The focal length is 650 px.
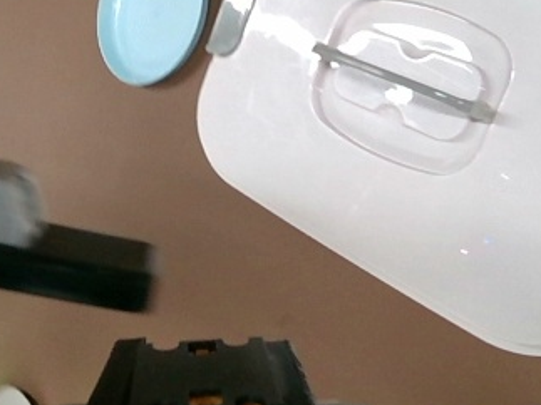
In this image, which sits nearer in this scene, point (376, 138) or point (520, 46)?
point (520, 46)

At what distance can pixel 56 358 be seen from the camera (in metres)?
0.861

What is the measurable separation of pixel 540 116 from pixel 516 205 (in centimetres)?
4.9

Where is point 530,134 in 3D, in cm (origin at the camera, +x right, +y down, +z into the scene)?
(14.0, -3.7, 35.2)

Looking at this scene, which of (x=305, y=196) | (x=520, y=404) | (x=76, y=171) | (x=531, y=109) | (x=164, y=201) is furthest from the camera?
(x=76, y=171)

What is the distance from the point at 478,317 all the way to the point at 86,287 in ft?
0.734

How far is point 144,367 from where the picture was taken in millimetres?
134

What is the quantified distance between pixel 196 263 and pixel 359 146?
335 millimetres

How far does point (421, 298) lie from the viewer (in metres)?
0.395

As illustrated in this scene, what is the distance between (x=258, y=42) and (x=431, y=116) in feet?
0.472

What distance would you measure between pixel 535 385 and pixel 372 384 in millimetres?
137

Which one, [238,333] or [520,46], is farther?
[238,333]

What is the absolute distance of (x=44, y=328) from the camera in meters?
0.877

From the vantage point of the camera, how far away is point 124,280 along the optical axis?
256 mm

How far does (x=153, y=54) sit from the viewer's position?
726 millimetres

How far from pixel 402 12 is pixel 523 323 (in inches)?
7.62

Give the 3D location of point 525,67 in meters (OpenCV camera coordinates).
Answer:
(0.139, -0.074, 0.353)

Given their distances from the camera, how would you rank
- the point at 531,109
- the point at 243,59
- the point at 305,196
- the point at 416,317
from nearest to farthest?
the point at 531,109, the point at 305,196, the point at 243,59, the point at 416,317

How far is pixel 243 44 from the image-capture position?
47.0 cm

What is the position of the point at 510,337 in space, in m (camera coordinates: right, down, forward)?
(0.129, 0.072, 0.362)

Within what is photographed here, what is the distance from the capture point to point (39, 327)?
88.3 cm

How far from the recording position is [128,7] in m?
0.753

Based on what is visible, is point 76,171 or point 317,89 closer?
point 317,89
